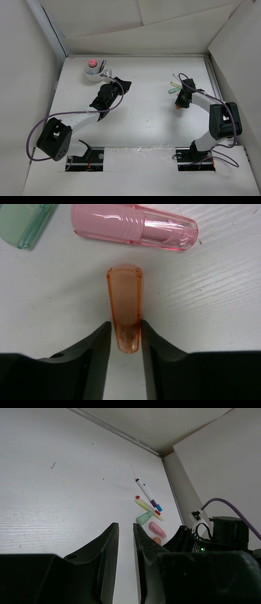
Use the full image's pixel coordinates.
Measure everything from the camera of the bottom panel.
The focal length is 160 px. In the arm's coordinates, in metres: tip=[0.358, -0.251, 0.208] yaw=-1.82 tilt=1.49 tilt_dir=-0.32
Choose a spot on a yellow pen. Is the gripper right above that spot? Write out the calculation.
Yellow pen: pixel (147, 507)
Spot straight below the gripper: (45, 563)
Gap right in the picture ≈ 0.265 m
Gap up in the picture ≈ 0.226 m
Picture right, in the arm's axes = (cos(yaw), sin(yaw)) = (cos(-1.82), sin(-1.82)) = (-0.247, -0.969)
Picture up, in the arm's axes = (-sin(yaw), cos(yaw)) = (0.969, -0.247)
Move = gap right * picture right + gap up * picture up = 0.265 * (-0.247, -0.969) + 0.226 * (0.969, -0.247) = (0.154, -0.313) m
Goal = tip + move = (0.358, -0.251) + (0.154, -0.313) = (0.512, -0.564) m
Length of the move = sqrt(0.154^2 + (-0.313)^2) = 0.349 m
Lined up (within 0.02 m)? 0.349 >= 0.02, so no
